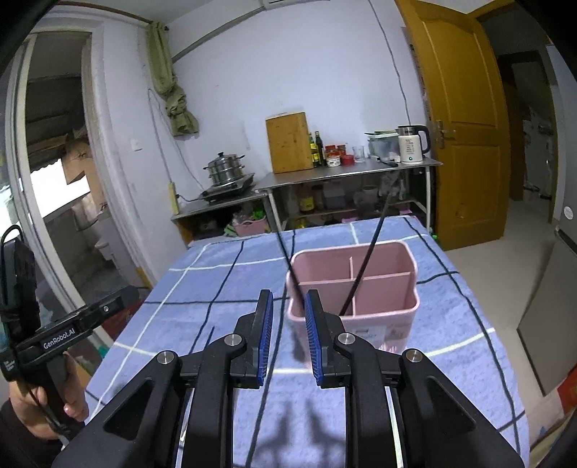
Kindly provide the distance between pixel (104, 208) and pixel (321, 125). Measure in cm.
258.3 centimeters
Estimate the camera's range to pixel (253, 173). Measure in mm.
1591 millimeters
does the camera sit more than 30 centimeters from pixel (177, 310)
yes
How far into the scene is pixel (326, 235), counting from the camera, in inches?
23.5 inches
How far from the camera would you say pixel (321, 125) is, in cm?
146.9 centimeters
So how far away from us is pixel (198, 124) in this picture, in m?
1.553 meters
